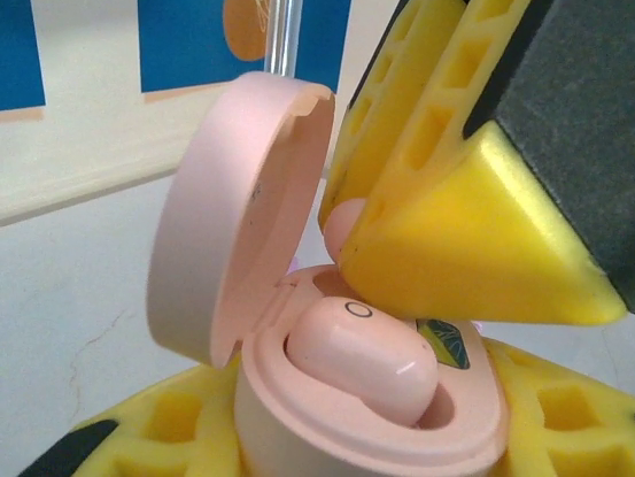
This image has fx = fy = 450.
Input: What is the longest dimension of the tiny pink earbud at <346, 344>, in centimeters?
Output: It's about 2.0 centimeters long.
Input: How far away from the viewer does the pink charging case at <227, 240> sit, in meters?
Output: 0.045 meters or so.
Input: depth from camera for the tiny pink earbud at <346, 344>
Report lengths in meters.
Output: About 0.058 meters from the camera.
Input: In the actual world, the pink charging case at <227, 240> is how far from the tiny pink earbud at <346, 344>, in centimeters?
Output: ~2.3 centimeters
